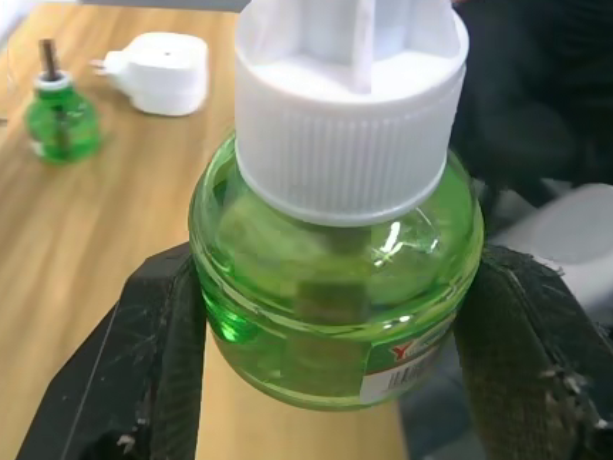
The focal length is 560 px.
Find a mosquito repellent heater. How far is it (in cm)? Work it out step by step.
Location: (157, 70)
Edges: (103, 74), (208, 74)
Size in the image = 208 - 103 = 105 px
Real size ≈ 8.1 cm
Distance = focal length · real size / size in the image = 560 · 8.1 / 105 = 43.2 cm
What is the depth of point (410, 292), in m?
0.072
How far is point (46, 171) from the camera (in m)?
0.361
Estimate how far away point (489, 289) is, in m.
0.077
